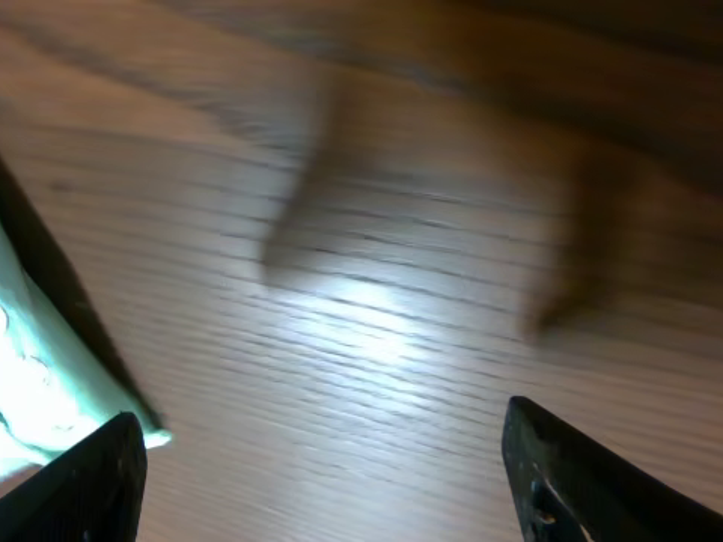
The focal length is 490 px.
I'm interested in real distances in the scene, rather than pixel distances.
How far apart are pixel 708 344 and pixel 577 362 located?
0.078ft

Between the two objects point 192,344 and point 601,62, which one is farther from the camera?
point 192,344

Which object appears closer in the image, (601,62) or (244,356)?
(601,62)

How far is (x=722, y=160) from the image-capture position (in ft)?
0.29

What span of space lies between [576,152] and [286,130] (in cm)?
5.6

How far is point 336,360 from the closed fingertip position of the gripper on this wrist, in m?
0.03

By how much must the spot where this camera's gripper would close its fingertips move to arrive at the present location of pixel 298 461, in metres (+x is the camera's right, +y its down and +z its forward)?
(-0.009, 0.022, 0.050)

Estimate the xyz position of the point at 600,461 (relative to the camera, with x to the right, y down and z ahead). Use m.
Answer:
(0.033, 0.027, 0.072)

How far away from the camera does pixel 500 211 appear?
101 millimetres

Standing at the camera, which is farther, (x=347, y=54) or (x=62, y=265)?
(x=62, y=265)

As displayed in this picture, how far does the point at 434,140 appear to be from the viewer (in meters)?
0.10

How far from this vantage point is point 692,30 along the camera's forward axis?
0.08m

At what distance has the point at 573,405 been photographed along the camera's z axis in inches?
4.60

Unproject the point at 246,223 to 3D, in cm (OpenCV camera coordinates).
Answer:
(-2.7, -1.1, 11.3)

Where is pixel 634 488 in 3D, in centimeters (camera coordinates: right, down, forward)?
(3.4, 2.8, 6.5)

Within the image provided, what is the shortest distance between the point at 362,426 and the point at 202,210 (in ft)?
0.23

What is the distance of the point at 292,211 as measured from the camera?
109mm

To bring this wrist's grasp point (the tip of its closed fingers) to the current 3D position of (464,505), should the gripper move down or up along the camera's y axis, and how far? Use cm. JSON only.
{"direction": "down", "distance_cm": 3.0}

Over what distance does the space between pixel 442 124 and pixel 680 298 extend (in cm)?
5.8

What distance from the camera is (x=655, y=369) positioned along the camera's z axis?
10.9cm

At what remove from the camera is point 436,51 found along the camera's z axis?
0.295ft

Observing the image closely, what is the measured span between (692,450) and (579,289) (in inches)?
1.88

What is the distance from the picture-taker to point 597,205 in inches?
3.81

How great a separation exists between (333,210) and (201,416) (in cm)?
8.1

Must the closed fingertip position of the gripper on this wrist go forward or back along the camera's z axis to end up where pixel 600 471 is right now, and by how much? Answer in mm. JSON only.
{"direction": "back", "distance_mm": 25}
